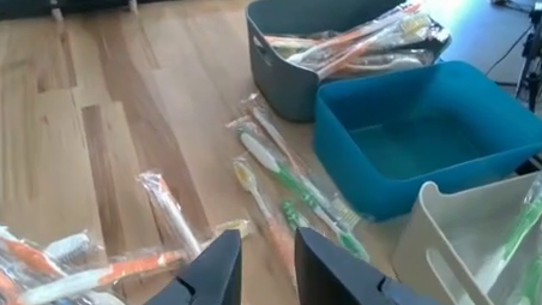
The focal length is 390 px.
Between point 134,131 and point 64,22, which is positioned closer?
point 134,131

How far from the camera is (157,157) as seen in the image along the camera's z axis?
14.71 inches

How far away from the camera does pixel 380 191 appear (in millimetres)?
311

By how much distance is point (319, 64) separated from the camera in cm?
44.3

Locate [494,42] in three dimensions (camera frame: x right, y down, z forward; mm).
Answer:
(1268, -622, 2365)

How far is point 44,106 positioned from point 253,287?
0.301 meters

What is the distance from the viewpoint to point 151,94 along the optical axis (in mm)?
440

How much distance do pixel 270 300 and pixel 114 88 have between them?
0.985 feet

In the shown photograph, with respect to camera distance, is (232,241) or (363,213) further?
(363,213)

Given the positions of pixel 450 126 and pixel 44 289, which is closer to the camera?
pixel 44 289

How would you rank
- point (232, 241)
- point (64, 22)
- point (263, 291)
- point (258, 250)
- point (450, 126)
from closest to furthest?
point (232, 241)
point (263, 291)
point (258, 250)
point (450, 126)
point (64, 22)

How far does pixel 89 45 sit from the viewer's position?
0.494m

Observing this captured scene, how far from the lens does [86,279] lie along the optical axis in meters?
0.252

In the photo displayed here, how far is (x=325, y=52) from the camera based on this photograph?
0.450m

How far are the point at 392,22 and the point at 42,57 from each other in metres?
0.416

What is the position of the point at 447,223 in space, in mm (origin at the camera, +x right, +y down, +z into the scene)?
(147, 60, 336)

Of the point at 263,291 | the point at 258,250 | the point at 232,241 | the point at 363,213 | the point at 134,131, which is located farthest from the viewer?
the point at 134,131

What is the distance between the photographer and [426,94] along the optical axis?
44.5cm

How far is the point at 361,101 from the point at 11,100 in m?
0.376

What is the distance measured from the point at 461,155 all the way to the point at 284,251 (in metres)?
0.227

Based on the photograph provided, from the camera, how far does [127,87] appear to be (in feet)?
1.454

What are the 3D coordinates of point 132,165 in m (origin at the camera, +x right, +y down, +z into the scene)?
(-0.133, 0.012, 0.364)

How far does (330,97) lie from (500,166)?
0.509 ft
